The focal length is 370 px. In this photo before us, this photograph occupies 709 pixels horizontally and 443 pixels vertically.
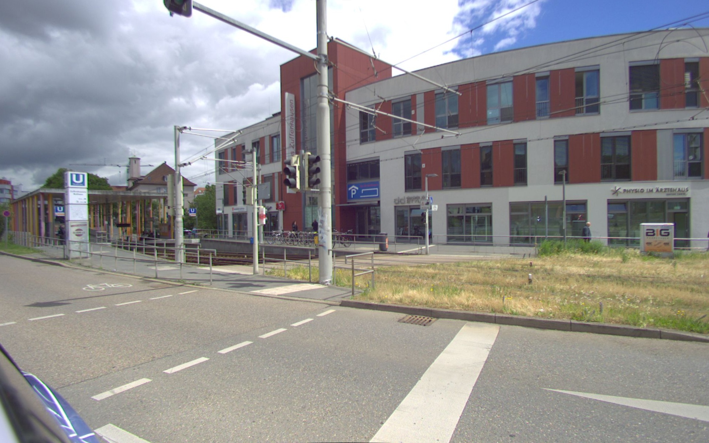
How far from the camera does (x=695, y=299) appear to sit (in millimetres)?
7009

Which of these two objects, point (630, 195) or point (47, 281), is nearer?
point (47, 281)

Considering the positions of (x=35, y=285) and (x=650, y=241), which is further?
(x=650, y=241)

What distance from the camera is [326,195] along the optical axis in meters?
9.55

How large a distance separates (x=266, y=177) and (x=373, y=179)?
580 inches

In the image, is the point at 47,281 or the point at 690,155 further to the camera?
the point at 690,155

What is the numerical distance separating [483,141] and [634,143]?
330 inches

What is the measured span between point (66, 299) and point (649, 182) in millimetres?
27511

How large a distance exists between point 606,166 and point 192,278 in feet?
76.6

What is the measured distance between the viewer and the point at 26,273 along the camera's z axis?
14113 mm

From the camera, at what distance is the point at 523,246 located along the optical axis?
2353 cm

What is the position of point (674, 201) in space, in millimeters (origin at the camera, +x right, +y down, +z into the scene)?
(18754, -1039, 21249)

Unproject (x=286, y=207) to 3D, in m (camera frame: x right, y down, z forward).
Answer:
(-6.00, -1.20, 35.11)

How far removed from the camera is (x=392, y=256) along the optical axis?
65.6 feet

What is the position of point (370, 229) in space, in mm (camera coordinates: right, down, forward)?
(1750, 751, 30502)

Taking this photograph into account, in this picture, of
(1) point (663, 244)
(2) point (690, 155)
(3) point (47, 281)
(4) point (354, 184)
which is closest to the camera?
(3) point (47, 281)

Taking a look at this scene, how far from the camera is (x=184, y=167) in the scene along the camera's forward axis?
16218 millimetres

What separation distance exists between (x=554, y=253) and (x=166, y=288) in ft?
54.6

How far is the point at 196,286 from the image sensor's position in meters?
10.2

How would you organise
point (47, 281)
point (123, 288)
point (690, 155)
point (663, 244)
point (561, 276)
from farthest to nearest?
point (690, 155) > point (663, 244) > point (47, 281) > point (561, 276) > point (123, 288)

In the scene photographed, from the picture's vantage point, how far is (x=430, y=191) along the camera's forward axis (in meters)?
26.2

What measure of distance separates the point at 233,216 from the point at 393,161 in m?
24.6

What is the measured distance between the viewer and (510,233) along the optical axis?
931 inches
